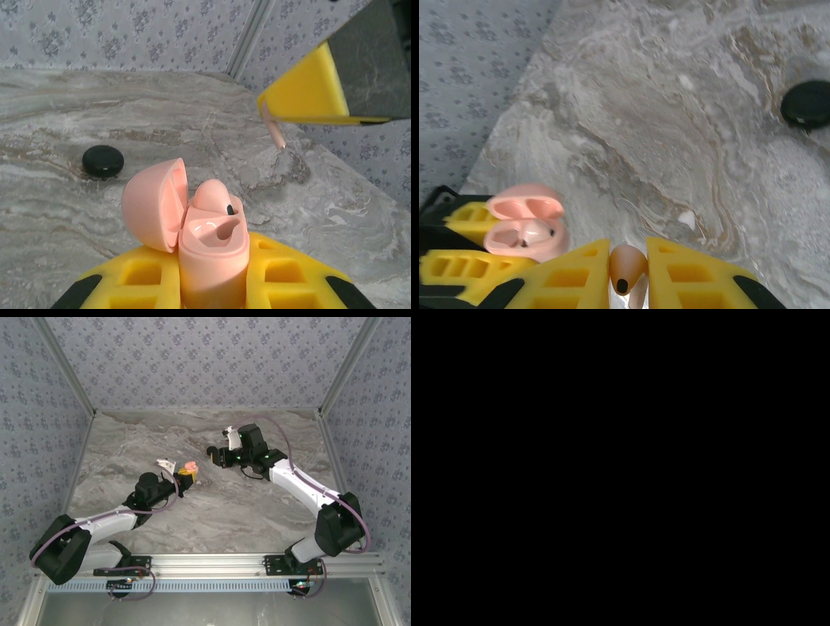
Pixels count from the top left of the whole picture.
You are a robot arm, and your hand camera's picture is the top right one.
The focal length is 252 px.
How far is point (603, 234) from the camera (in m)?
0.337
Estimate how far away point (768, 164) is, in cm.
25.2
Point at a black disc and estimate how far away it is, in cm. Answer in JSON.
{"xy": [808, 102], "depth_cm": 23.2}
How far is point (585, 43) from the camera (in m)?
0.500
